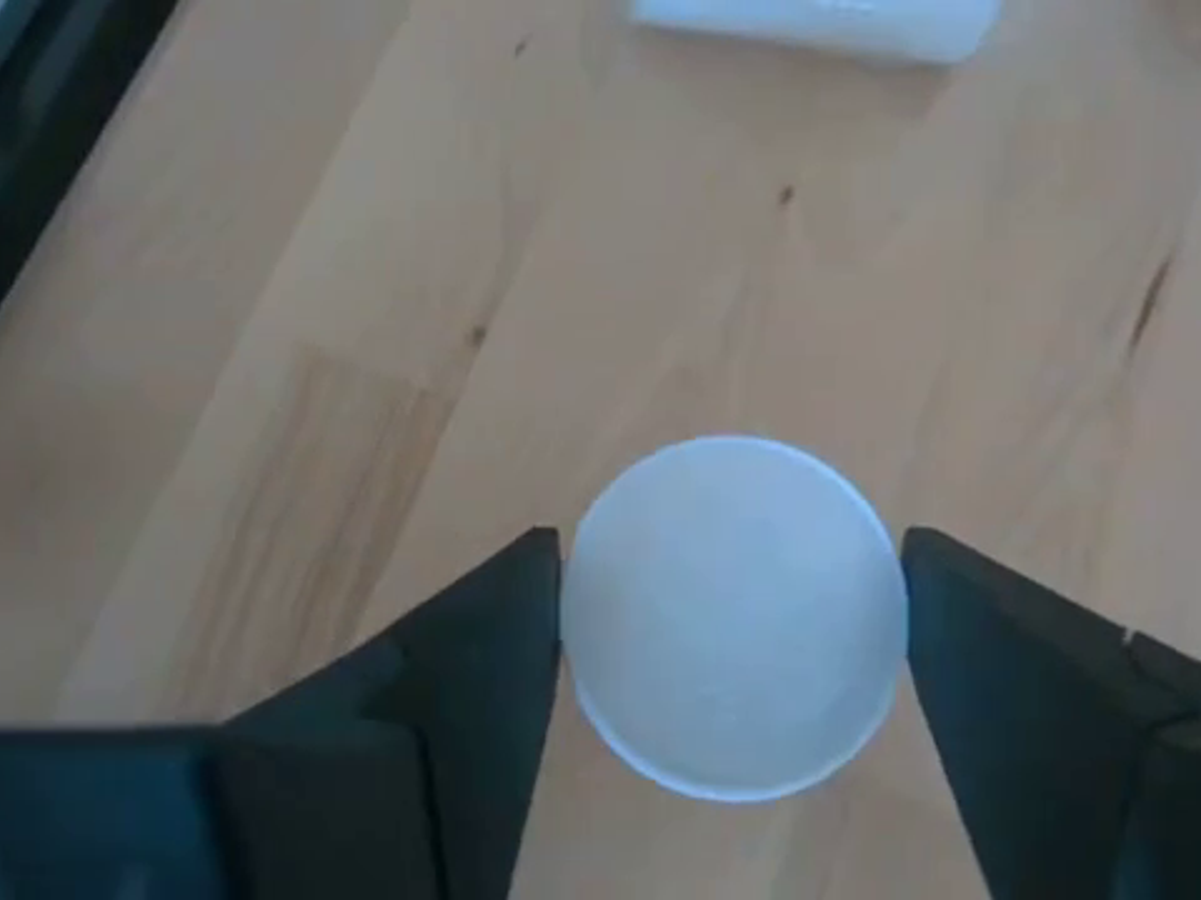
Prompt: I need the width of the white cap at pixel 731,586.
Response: 41 millimeters.

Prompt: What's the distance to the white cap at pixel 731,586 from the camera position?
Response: 97 millimeters.

